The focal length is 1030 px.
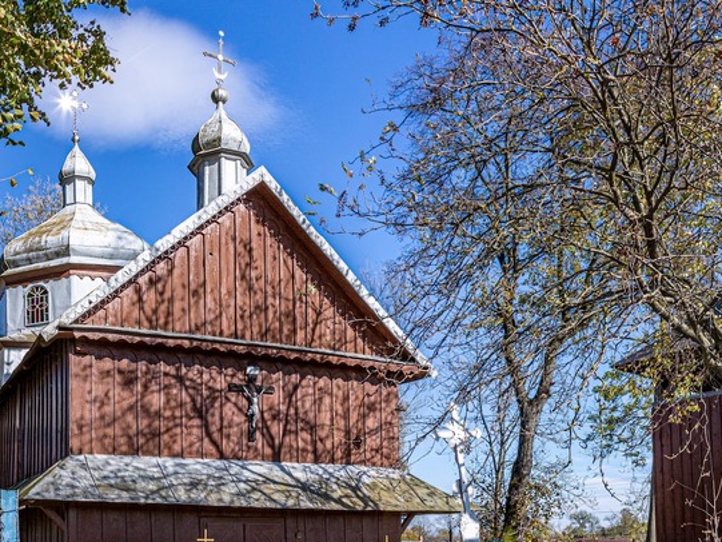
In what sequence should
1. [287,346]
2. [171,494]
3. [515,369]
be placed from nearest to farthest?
1. [515,369]
2. [171,494]
3. [287,346]

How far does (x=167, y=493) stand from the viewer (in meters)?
14.0

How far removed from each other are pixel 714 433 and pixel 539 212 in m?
10.0

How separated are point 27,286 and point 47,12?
10916 mm

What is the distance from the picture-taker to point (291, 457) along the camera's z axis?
16.4 m

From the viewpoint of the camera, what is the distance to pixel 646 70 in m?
11.2

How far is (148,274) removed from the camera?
15310 mm

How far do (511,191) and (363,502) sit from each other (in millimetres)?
5892

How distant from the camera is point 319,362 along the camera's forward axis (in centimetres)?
1697

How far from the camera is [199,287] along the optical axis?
1581 cm

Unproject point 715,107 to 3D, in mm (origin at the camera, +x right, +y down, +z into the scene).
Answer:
(3628, -1674, 11883)

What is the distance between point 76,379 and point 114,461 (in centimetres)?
130

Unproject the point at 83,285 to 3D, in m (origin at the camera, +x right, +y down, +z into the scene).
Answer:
(-6.47, 0.30, 23.40)

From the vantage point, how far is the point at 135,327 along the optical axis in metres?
15.0

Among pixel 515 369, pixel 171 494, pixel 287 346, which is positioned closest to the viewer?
pixel 515 369

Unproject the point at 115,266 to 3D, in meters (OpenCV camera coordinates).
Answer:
(-5.71, -0.13, 23.48)

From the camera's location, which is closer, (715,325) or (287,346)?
(715,325)

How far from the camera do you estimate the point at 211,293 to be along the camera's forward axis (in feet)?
52.3

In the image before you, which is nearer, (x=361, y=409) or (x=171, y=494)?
(x=171, y=494)

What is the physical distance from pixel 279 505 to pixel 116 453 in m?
2.50

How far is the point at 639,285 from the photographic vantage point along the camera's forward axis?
11.8 metres

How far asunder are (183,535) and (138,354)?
2766mm

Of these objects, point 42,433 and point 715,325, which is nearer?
point 715,325
